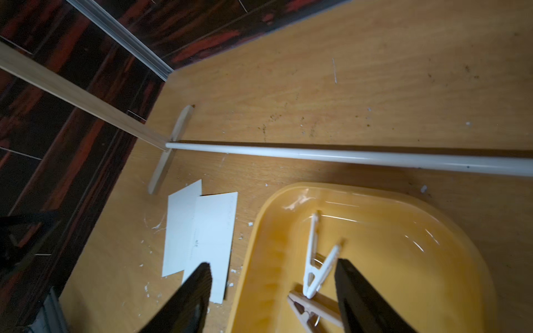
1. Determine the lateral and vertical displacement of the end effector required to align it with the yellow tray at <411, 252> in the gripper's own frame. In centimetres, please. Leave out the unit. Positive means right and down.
[12.4, 5.0]
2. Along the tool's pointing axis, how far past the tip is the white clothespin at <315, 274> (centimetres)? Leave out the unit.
6.3
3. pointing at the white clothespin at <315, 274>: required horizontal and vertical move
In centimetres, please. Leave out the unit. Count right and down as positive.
[4.6, 9.2]
